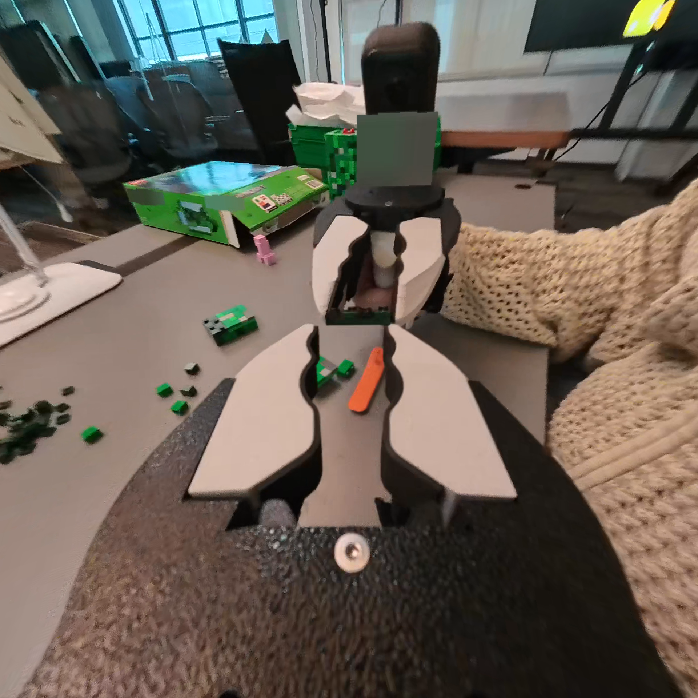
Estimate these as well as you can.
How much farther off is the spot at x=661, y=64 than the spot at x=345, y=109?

Around 1.20 m deeper.

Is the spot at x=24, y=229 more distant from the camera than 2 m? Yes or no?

yes

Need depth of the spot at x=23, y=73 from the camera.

It's about 3.41 m away.

